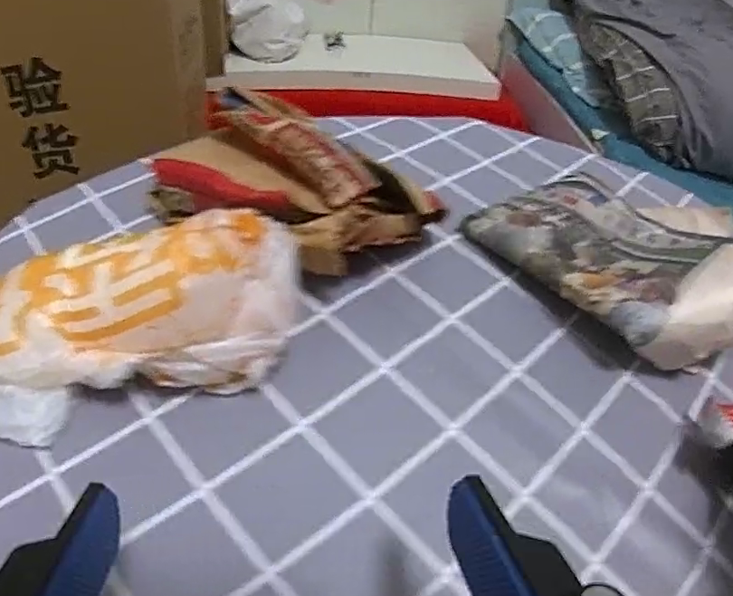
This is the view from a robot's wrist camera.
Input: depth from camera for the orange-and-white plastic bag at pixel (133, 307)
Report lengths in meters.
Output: 0.157 m
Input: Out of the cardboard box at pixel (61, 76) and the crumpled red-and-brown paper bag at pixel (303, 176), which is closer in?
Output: The crumpled red-and-brown paper bag
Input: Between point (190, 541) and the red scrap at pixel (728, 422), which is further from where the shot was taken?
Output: The red scrap at pixel (728, 422)
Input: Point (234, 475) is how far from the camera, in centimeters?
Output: 16.2 cm
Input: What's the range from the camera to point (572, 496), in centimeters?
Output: 17.0 cm
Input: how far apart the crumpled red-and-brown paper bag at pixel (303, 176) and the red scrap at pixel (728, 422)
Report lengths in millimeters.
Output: 191 mm
